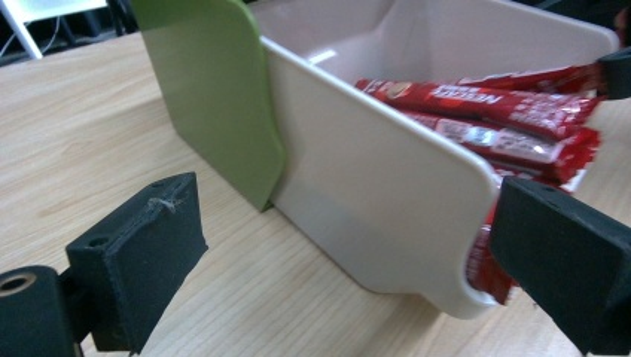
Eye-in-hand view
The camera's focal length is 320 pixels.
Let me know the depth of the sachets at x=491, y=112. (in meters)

0.156 m

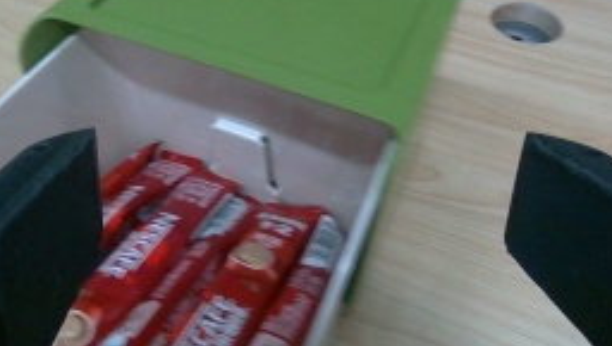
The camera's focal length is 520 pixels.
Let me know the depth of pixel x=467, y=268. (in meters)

0.272 m

